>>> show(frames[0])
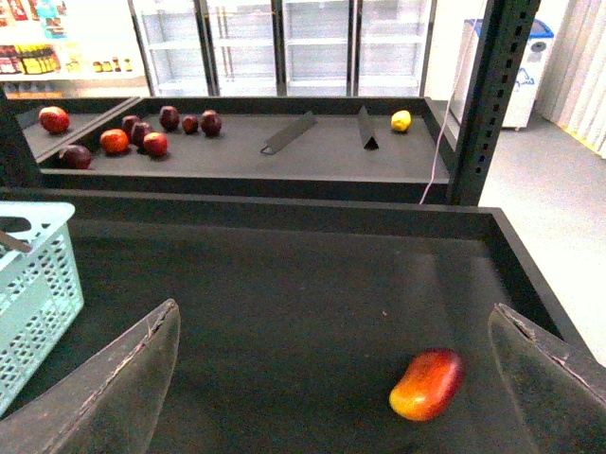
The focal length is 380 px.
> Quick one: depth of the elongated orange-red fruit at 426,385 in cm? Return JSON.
{"value_cm": 45.9}
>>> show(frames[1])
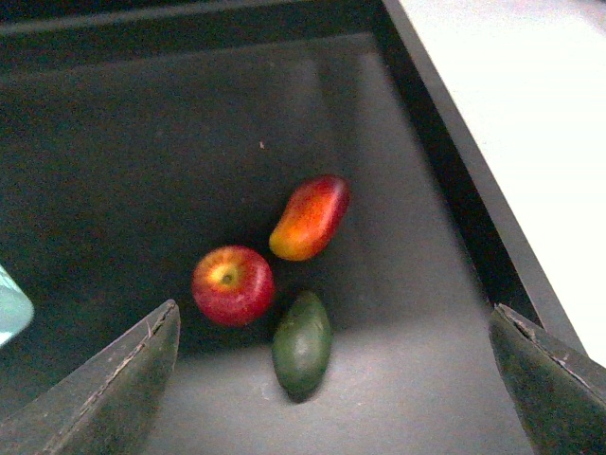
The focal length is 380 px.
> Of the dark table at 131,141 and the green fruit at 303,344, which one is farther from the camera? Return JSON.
{"value": "dark table"}
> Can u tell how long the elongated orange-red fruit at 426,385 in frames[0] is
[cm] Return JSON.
{"value_cm": 11.1}
